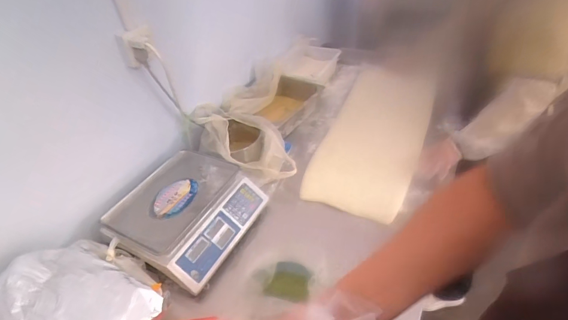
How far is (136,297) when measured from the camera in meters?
0.626

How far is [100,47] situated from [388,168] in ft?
2.945

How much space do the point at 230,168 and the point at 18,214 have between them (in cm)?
59.2

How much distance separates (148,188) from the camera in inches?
36.46

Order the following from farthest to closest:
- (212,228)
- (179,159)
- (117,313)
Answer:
(179,159), (212,228), (117,313)

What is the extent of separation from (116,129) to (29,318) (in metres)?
0.542

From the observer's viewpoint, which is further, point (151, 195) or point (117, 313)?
point (151, 195)

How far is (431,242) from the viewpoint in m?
0.396

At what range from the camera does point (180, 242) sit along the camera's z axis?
2.678 ft

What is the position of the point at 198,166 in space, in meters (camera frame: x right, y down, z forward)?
(-0.250, 0.020, 0.984)

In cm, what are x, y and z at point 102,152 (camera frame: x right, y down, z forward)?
(-55.3, -2.3, 101.7)

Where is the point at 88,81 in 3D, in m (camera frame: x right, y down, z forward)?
(-0.522, -0.210, 0.893)

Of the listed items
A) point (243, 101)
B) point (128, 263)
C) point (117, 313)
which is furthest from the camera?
point (243, 101)

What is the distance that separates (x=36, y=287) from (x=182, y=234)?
0.996ft

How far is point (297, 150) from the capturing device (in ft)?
4.082

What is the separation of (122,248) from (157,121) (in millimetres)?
401

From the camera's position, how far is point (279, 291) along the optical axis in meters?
0.776

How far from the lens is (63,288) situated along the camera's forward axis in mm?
665

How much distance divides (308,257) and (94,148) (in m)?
0.705

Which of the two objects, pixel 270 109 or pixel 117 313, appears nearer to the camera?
pixel 117 313

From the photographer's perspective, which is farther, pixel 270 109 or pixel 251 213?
pixel 270 109

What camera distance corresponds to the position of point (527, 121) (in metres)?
0.900

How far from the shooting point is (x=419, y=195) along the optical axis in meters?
0.989
